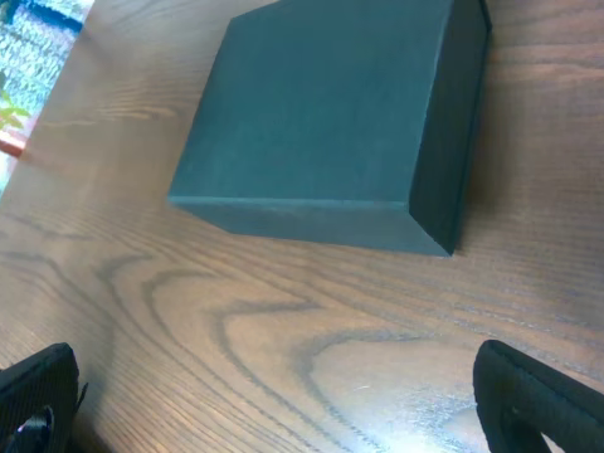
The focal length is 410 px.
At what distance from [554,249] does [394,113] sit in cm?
12.0

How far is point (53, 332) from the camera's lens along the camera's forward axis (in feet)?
1.64

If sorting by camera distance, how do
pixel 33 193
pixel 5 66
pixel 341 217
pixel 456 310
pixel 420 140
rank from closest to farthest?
pixel 420 140 < pixel 341 217 < pixel 456 310 < pixel 33 193 < pixel 5 66

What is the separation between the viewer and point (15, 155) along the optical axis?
2.706 feet

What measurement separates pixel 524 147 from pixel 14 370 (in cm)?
28.8

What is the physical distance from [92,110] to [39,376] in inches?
27.79

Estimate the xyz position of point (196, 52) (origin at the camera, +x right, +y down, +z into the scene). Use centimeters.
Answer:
(-14.2, -23.6, 54.0)

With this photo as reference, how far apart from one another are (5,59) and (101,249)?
59.3cm

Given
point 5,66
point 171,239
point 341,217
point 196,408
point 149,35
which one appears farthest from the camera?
point 5,66

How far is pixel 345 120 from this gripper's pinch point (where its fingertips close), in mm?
180

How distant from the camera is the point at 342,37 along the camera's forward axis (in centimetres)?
26.9

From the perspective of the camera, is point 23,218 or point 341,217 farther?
point 23,218

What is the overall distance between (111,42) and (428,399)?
0.79 metres

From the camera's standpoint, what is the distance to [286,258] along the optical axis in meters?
0.34

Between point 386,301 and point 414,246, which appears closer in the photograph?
point 414,246

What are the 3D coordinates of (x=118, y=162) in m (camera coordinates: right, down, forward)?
(-0.259, -0.090, 0.557)

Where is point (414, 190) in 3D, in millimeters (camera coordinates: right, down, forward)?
(55, -18, 207)

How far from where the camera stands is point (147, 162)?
0.51 metres

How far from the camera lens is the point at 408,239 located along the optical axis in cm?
25.1

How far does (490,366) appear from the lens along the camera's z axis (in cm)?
8.9

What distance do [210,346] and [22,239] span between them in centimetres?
50.4

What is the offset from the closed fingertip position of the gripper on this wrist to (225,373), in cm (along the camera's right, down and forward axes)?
(-5.6, 8.7, 24.1)

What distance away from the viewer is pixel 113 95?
64.2cm

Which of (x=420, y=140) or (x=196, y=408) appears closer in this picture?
(x=420, y=140)

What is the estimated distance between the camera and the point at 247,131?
0.955 ft

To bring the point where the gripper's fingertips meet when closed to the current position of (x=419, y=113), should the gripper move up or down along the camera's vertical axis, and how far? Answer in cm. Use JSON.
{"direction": "up", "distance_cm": 9.3}

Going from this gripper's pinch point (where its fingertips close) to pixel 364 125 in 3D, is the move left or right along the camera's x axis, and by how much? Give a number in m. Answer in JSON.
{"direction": "right", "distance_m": 0.043}
